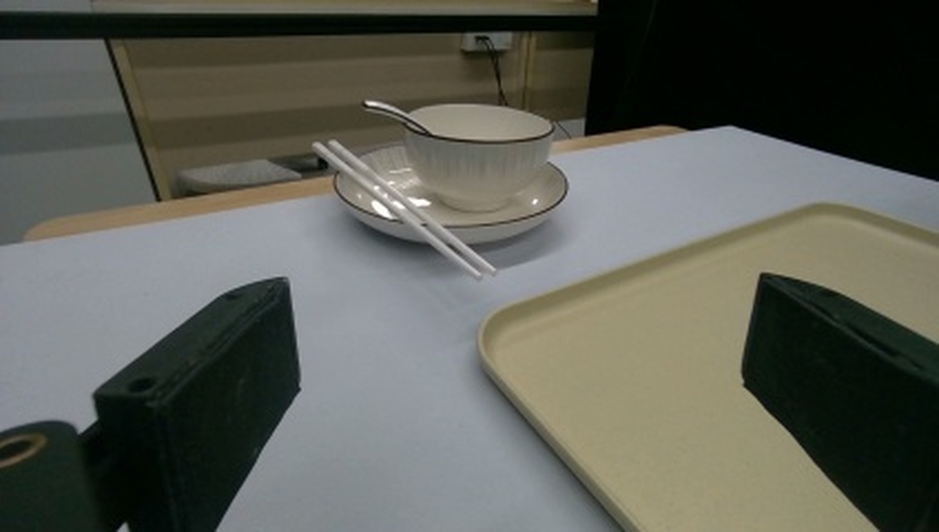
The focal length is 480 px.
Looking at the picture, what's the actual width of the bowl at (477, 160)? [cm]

The bowl at (477, 160) is approximately 10.0 cm in width.

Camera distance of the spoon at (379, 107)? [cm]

The spoon at (379, 107) sits 33.4 cm from the camera.

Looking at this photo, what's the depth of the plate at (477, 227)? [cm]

The plate at (477, 227) sits 30.6 cm from the camera.

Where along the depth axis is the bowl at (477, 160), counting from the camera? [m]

The bowl at (477, 160) has a depth from the camera of 0.322 m.

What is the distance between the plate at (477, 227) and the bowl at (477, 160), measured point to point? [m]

The plate at (477, 227) and the bowl at (477, 160) are 0.048 m apart.

